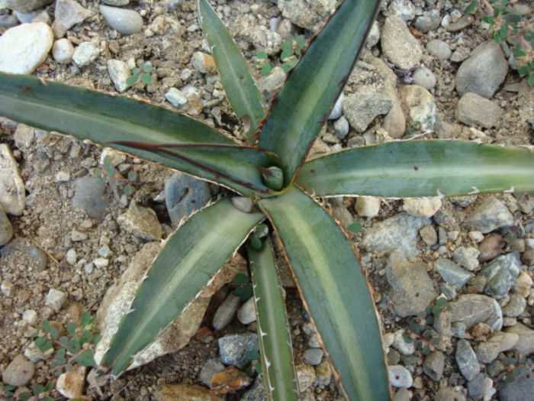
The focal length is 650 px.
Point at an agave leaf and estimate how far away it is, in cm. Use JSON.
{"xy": [332, 292], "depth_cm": 48.7}
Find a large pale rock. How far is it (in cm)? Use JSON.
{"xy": [174, 329], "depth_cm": 54.8}
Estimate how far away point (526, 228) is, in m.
0.627
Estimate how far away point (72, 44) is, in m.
0.650
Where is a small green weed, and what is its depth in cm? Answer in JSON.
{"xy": [70, 344], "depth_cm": 54.5}
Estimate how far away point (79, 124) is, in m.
0.488
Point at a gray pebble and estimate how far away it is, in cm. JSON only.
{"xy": [408, 286], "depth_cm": 58.2}
